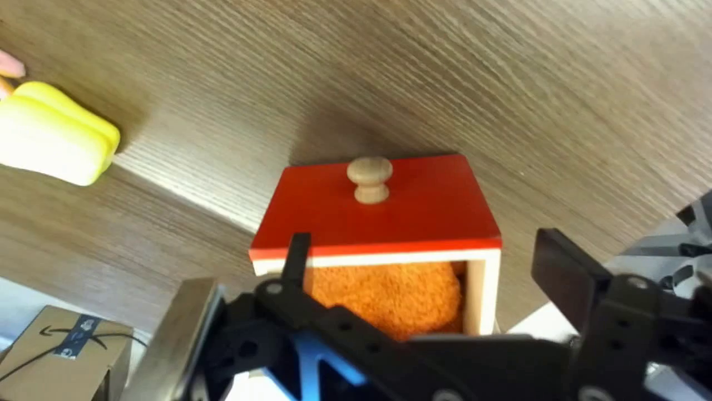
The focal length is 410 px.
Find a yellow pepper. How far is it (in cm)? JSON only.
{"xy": [58, 141], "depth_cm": 23.0}
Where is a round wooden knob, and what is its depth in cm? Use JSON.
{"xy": [369, 171], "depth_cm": 21.4}
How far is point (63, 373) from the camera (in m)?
1.262
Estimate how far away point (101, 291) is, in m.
0.349
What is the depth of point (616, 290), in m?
0.113
